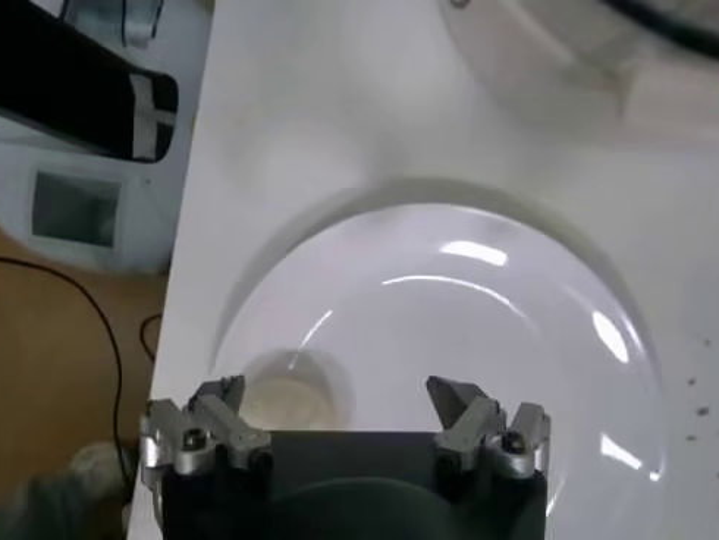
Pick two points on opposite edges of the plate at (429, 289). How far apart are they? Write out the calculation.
Actual size: about 29.8 cm
Opposite edges: (265, 276), (665, 430)
Size in pixels = sqrt((665 - 265)^2 + (430 - 276)^2) = 429 px
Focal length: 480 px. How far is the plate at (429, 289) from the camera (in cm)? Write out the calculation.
Depth = focal length * actual size / size in pixels = 480 * 29.8 / 429 = 33.3 cm
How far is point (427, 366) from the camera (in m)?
0.35
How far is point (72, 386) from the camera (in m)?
1.16
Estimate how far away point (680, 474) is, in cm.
34.6
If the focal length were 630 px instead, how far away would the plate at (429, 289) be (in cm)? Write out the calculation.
Depth = focal length * actual size / size in pixels = 630 * 29.8 / 429 = 43.8 cm
